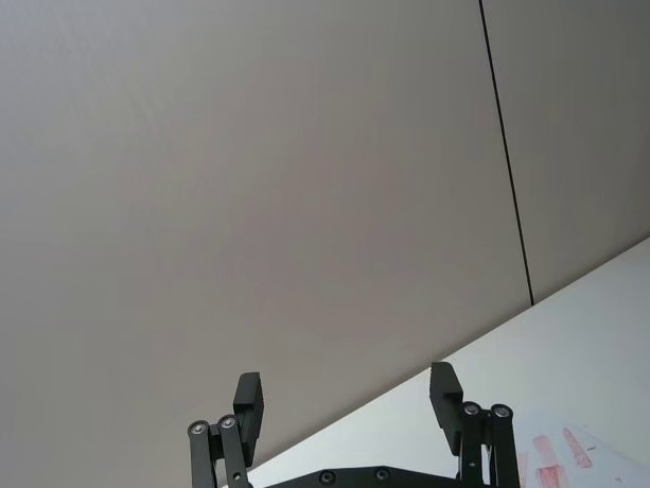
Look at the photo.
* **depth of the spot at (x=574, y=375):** 0.373 meters
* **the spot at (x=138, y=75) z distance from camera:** 0.355 meters
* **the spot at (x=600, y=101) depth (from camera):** 0.580 meters
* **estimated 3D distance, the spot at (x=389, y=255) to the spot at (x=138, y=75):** 0.307 meters
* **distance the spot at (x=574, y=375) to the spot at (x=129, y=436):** 0.417 meters
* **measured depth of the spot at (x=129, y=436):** 0.393 meters
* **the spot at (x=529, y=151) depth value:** 0.541 meters
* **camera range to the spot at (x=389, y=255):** 0.479 meters
